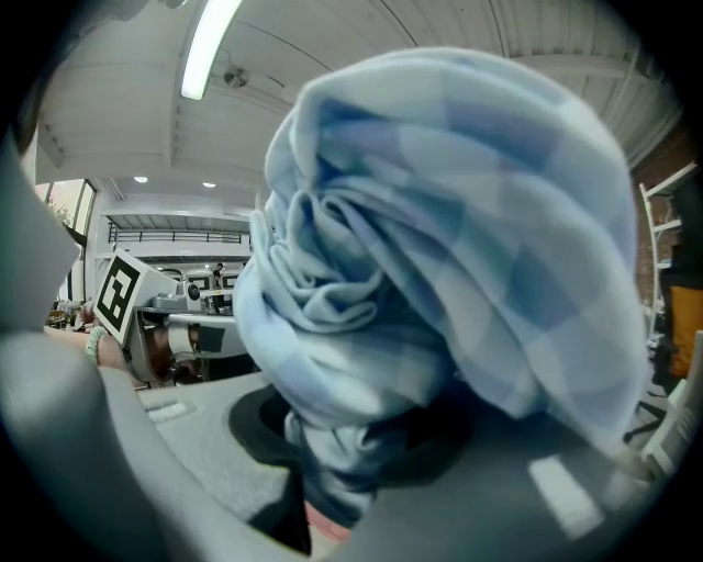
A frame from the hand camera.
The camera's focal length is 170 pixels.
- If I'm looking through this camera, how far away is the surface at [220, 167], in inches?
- In camera coordinates, the surface at [220, 167] has a depth of 74.5 inches.
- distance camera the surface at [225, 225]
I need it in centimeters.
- In this image, the depth of the surface at [225, 225] is roughly 194.8 centimeters.
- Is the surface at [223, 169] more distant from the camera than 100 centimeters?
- yep
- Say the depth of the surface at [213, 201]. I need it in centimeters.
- Looking through the camera, the surface at [213, 201] is about 227.7 centimeters away.
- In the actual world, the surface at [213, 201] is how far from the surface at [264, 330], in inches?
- The direct distance between the surface at [213, 201] and the surface at [264, 330] works out to 140.6 inches.
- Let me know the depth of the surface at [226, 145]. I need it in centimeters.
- The surface at [226, 145] sits 159.7 centimeters from the camera.
